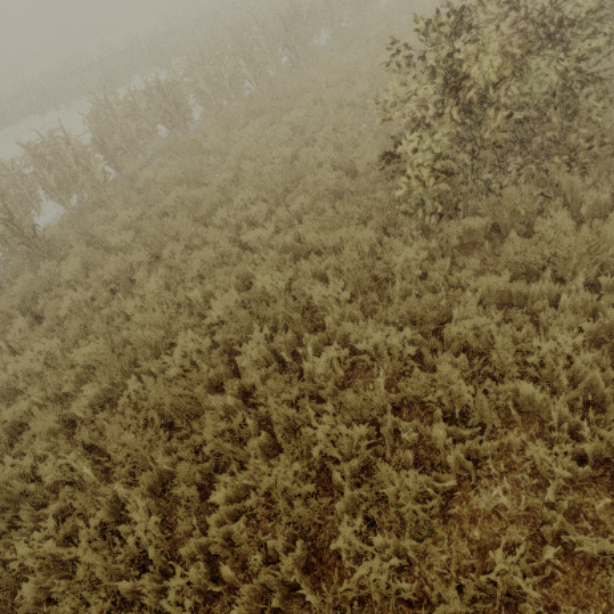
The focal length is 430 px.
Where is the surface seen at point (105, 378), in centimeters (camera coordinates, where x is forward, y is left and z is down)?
(595, 285, 100)

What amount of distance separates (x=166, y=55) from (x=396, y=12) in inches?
585

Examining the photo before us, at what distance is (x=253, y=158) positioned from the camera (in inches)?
393

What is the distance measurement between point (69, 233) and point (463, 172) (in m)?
8.56

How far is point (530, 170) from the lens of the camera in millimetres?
5712

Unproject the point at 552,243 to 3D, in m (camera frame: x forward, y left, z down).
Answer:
(4.83, -2.75, -0.71)

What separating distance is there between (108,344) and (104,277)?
2.04 m

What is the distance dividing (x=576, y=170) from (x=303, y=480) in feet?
16.8

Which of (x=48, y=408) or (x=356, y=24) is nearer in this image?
(x=48, y=408)

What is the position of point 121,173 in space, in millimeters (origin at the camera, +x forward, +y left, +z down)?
(12410, 5481, -3937)

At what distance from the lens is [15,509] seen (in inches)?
192

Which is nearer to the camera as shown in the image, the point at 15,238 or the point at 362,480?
the point at 362,480

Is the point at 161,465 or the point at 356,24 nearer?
the point at 161,465

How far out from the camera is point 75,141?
12140 millimetres

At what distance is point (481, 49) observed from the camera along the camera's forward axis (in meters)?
5.26

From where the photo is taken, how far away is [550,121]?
5.78 meters

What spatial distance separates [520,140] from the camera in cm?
633

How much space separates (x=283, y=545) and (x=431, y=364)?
89.4 inches

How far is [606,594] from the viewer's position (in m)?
3.05

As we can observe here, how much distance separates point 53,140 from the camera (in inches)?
455

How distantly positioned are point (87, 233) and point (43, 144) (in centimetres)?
457

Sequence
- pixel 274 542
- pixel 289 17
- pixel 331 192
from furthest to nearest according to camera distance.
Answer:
pixel 289 17, pixel 331 192, pixel 274 542

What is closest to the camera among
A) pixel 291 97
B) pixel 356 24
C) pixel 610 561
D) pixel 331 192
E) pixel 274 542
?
pixel 610 561
